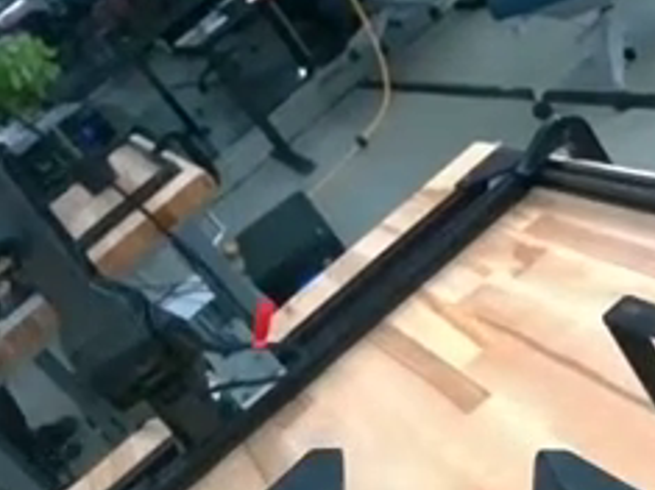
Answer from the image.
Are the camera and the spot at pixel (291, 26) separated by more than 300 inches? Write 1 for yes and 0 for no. 0
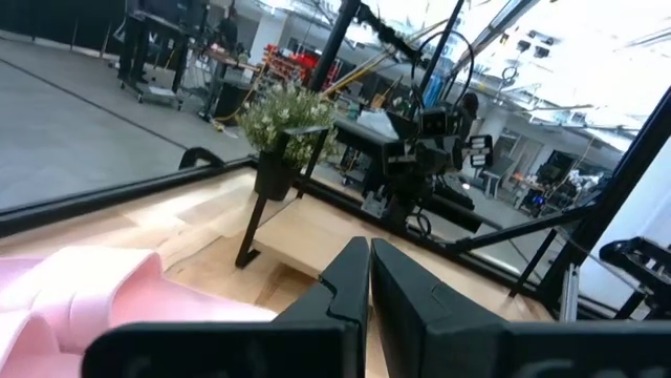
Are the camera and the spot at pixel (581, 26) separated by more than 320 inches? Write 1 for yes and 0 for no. 0
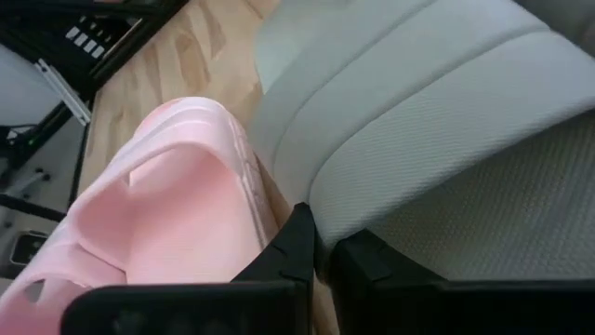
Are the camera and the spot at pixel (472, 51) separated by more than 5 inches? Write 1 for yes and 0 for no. 0
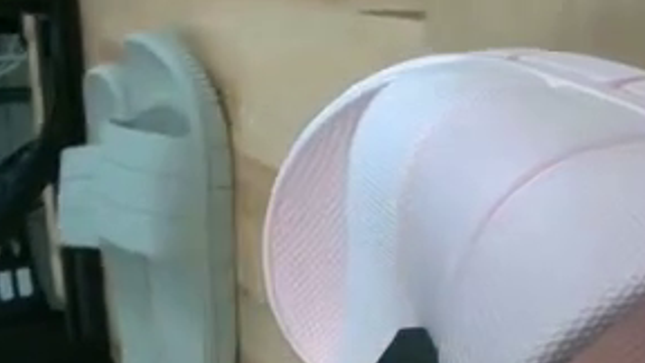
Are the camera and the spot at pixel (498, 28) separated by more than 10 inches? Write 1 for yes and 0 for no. 0
